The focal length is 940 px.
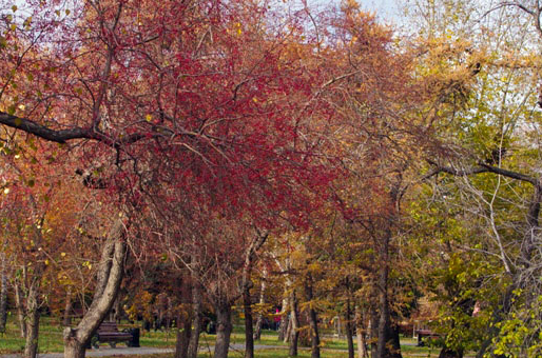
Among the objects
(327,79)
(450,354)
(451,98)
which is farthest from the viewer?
(450,354)

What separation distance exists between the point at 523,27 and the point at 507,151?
2.75m

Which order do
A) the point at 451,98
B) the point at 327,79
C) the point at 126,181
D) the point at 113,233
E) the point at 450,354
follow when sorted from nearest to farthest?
the point at 126,181
the point at 113,233
the point at 327,79
the point at 451,98
the point at 450,354

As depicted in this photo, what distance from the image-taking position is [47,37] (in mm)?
9567

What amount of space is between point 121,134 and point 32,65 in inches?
46.0

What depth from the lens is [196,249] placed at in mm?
13537

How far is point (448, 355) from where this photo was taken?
3711cm

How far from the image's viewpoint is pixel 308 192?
32.8ft

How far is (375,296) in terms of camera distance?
21.5 m

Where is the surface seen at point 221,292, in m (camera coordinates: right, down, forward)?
(-1.01, 2.32, 19.24)

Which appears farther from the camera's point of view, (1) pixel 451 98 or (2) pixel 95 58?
(1) pixel 451 98

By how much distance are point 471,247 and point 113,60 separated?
10.3 m

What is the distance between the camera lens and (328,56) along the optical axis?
63.8ft

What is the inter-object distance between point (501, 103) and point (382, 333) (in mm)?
5640

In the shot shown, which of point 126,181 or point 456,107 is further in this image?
point 456,107

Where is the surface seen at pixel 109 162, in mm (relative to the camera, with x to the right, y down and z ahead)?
(-1772, -179, 10220)

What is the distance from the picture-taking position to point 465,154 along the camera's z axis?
20069mm

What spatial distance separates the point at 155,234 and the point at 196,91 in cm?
308

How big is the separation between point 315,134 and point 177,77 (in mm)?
5102

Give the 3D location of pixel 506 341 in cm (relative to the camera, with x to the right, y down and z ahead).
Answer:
(412, 285, 1661)

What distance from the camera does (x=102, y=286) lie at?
46.6 feet

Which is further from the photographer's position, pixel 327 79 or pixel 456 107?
pixel 456 107

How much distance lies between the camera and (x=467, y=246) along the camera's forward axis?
19.1 m
